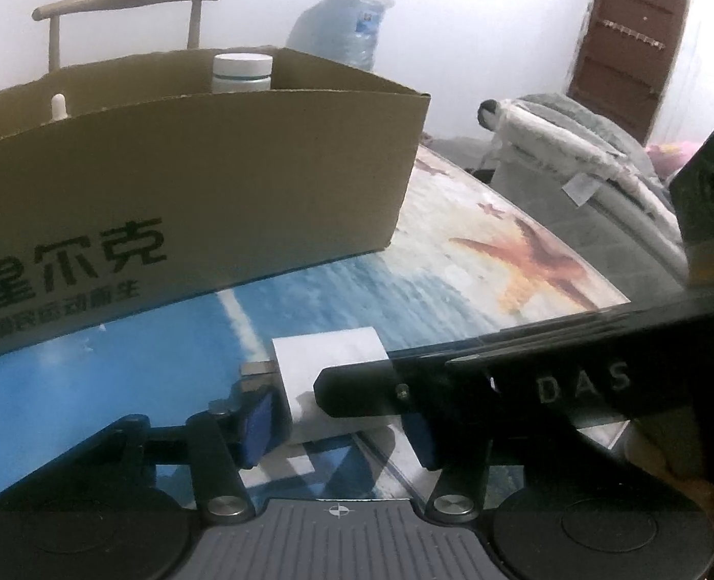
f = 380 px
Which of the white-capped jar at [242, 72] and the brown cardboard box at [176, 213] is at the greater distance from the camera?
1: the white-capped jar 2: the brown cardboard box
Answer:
1
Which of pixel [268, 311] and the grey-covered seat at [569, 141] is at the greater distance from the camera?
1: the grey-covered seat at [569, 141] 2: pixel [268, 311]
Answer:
1
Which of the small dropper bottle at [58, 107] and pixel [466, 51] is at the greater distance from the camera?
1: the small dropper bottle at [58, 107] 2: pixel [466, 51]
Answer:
2
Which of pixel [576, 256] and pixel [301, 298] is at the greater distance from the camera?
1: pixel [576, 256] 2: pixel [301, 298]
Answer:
1
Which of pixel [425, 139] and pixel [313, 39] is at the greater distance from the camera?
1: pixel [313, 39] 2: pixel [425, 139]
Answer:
2
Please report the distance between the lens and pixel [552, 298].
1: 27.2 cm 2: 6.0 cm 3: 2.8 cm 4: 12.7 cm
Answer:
1
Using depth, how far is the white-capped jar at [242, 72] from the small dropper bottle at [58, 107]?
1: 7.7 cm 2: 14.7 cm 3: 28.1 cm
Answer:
2
